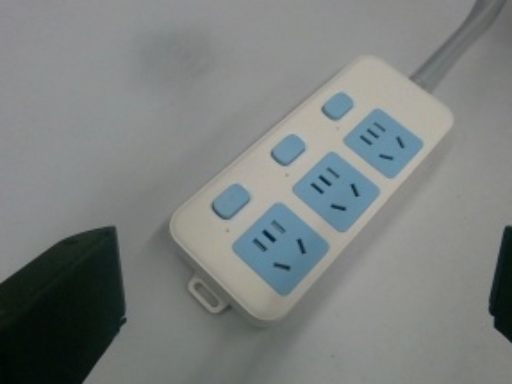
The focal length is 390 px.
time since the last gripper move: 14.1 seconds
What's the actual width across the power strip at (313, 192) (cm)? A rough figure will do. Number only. 7
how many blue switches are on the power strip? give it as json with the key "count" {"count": 3}
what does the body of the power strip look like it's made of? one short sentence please it looks like it's made of hard plastic.
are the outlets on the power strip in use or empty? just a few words empty, nothing plugged in
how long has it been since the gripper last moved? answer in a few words 14.1 seconds
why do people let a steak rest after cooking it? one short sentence resting helps the meat hold on to its juices when you cut it.
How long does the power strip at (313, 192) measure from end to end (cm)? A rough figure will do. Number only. 17
